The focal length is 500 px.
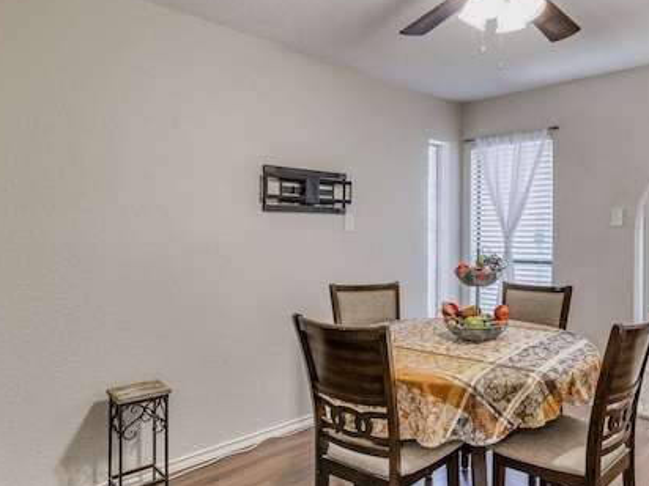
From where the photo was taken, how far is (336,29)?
9.23 feet

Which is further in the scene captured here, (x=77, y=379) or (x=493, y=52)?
(x=493, y=52)

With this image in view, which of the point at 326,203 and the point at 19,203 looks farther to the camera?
the point at 326,203

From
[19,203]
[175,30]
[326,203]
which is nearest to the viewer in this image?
[19,203]

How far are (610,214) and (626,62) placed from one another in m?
1.06

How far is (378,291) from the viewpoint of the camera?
117 inches

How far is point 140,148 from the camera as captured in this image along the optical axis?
261cm

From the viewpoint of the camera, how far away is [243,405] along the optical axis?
3012mm

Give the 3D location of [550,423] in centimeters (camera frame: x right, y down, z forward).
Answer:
(91, 73, 193)

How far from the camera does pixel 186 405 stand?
2785 mm

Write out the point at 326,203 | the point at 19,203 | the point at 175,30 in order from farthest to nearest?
1. the point at 326,203
2. the point at 175,30
3. the point at 19,203

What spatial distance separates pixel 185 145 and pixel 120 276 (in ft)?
2.46

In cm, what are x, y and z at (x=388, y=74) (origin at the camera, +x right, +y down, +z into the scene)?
(47, -123, 357)

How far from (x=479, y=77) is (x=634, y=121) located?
44.5 inches

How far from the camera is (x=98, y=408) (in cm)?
251

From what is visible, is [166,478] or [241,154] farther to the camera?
[241,154]

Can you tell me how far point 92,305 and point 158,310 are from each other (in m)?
0.31

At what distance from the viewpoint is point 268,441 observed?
10.2 ft

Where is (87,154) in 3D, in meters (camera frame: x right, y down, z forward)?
(-1.09, -0.41, 2.46)

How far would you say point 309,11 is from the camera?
2606 mm

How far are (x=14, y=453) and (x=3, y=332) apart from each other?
0.52 m

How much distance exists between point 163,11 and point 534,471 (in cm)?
271

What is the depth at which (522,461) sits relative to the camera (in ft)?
5.75
